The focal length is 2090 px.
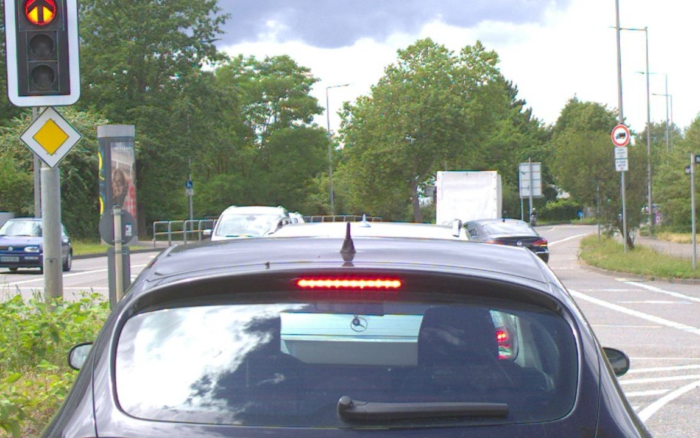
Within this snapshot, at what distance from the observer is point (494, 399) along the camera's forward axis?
5474mm

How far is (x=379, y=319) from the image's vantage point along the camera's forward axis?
5099 mm

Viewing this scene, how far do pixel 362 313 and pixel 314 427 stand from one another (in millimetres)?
332

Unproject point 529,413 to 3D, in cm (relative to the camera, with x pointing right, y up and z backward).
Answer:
(46, -49, -532)

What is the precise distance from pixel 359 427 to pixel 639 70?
61.8 meters

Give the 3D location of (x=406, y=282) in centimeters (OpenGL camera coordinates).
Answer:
(14, -16, -529)

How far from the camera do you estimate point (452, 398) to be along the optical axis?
5422 mm

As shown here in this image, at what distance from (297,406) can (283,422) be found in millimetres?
56

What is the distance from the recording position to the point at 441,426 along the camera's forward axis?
196 inches

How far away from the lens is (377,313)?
515 cm

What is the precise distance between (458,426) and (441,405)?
58cm

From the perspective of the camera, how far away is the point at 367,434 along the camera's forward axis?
4.85 meters

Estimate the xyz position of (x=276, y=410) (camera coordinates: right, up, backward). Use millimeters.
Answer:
(-188, -483, -5317)

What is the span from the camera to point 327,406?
215 inches

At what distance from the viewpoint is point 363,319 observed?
5114 millimetres

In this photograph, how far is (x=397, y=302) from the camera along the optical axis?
202 inches
